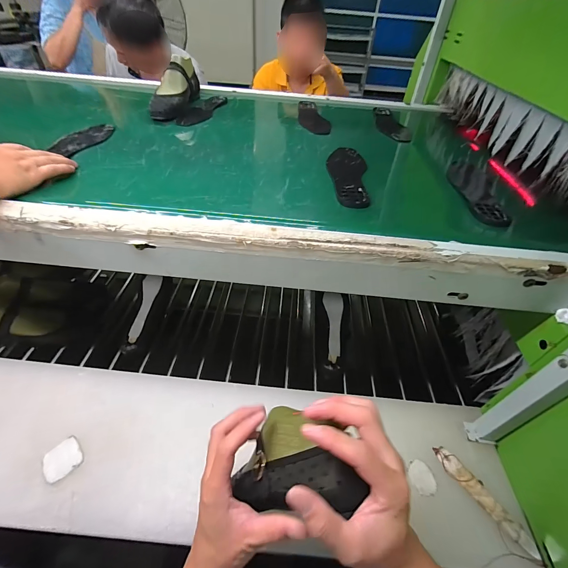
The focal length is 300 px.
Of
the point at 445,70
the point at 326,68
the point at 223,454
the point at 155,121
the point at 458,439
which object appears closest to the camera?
the point at 223,454

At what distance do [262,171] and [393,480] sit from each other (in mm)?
498

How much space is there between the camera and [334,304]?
722mm

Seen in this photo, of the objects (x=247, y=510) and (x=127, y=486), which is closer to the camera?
(x=247, y=510)

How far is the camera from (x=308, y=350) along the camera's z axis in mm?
706

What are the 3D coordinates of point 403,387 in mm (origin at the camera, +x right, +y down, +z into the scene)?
(267, 231, 666)

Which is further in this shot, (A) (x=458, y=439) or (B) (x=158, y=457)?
(A) (x=458, y=439)

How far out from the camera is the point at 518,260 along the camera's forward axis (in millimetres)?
383

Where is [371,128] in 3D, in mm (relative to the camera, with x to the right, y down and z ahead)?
(225, -400, 766)

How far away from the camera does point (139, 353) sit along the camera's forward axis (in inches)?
26.11

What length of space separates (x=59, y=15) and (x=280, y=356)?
1626 mm

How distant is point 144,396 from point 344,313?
45.8 centimetres

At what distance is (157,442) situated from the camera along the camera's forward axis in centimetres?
50.4

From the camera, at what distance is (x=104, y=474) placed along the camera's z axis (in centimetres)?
46.3

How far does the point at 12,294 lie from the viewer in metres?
0.647

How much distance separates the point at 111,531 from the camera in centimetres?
41.1

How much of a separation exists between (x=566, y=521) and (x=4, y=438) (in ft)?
2.748

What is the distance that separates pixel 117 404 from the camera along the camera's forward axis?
1.745 ft

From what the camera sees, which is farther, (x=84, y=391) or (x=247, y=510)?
(x=84, y=391)

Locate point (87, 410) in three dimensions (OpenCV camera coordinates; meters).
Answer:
(-0.342, 0.219, 0.519)

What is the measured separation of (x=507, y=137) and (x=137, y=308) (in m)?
0.889

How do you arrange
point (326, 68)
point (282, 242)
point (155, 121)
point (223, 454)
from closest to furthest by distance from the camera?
point (223, 454) < point (282, 242) < point (155, 121) < point (326, 68)

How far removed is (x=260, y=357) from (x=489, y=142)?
71.5cm
